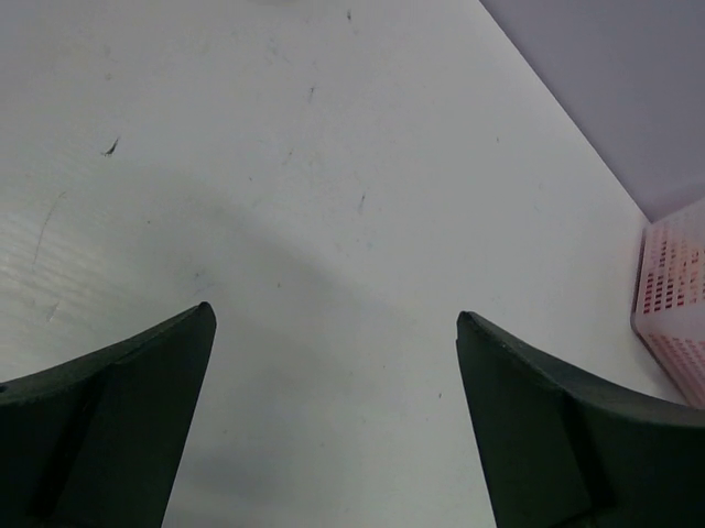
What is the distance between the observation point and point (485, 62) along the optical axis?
457 millimetres

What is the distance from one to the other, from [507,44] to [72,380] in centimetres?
54.6

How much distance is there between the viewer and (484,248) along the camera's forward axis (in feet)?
1.31

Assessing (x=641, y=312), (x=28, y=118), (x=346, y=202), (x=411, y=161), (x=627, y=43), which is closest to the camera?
(x=28, y=118)

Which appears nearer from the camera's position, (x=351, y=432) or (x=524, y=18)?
(x=351, y=432)

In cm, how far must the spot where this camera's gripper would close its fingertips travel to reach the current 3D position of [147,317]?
12.1

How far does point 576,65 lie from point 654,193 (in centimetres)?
26.2

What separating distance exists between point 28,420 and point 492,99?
18.87 inches

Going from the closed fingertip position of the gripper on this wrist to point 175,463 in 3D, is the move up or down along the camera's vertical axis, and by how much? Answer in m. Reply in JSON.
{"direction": "down", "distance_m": 0.038}

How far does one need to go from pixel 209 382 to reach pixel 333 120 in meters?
0.20

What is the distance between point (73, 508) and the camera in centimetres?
7.9

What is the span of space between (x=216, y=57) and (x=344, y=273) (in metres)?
0.16

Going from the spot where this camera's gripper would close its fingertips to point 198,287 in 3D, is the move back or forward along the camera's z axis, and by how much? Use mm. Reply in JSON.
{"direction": "forward", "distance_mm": 88}

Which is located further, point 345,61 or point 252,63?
point 345,61

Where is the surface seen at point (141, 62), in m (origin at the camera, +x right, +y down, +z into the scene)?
(-0.117, -0.115, 0.239)

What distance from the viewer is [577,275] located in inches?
19.74

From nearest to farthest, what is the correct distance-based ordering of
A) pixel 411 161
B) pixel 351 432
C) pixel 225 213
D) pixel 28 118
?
pixel 28 118 → pixel 225 213 → pixel 351 432 → pixel 411 161

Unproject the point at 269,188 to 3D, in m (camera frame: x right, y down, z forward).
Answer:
(-0.052, -0.050, 0.275)

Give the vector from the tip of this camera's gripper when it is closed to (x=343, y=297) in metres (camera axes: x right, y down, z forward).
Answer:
(0.001, 0.003, 0.146)

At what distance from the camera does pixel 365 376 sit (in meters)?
0.29

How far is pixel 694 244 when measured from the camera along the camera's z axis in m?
0.55

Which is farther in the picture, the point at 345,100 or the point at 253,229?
the point at 345,100

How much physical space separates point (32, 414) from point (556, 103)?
0.61 meters

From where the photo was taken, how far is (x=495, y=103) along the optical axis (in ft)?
1.49

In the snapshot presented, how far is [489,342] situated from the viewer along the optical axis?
0.12 m

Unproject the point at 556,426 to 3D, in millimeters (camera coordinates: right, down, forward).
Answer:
(37, 29, 77)

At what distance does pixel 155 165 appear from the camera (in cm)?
23.5
